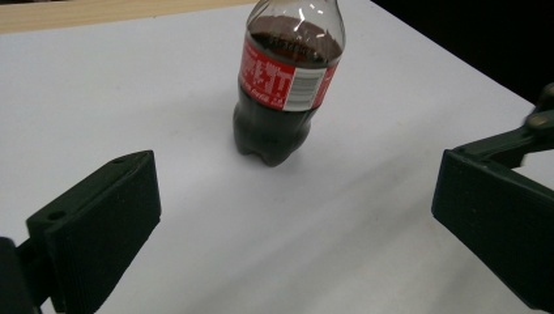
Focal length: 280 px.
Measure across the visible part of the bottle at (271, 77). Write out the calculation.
Actual size ≈ 5.7 cm
Endpoints: (239, 73), (327, 86)
Apparent size = √((327 − 239)² + (86 − 73)²) = 89 px
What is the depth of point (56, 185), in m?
0.184
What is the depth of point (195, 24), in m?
0.345
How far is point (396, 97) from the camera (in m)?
0.343
